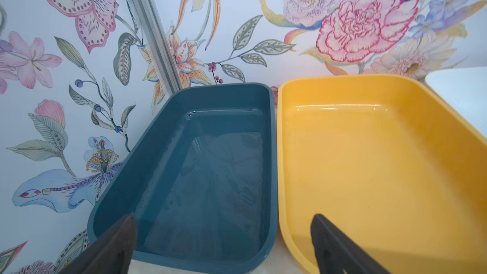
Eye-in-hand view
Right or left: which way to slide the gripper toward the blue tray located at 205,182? left
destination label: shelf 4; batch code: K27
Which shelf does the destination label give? The destination label gives shelf 4.
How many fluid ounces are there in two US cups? 16 fluid ounces
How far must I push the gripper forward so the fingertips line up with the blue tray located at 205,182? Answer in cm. 18.9
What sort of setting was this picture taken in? It looks like an indoor spot with a pale, decorated backdrop behind some plastic containers.
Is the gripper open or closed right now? The gripper is open, with a wide gap between its two dark fingers.
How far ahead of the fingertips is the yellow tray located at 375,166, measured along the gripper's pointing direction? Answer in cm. 17.0
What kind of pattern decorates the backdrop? Colourful flowers and leaves
